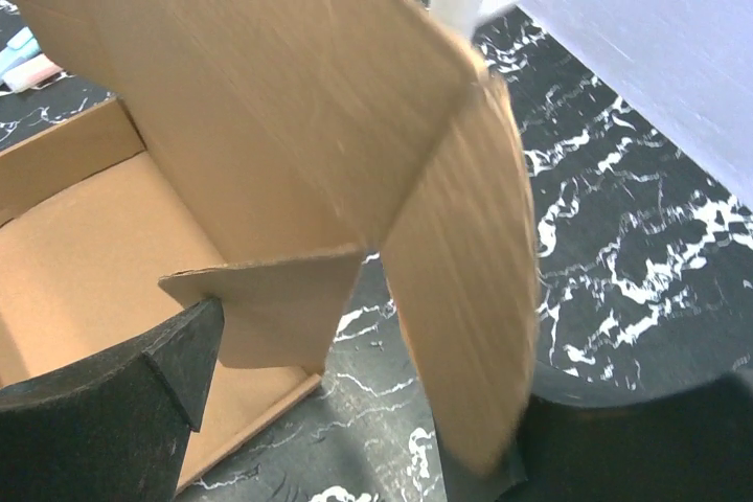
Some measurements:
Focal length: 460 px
Compared with the jaws, the paper box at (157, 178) is off to the left.
The axial distance from the jaws to the paper box is 23 cm.
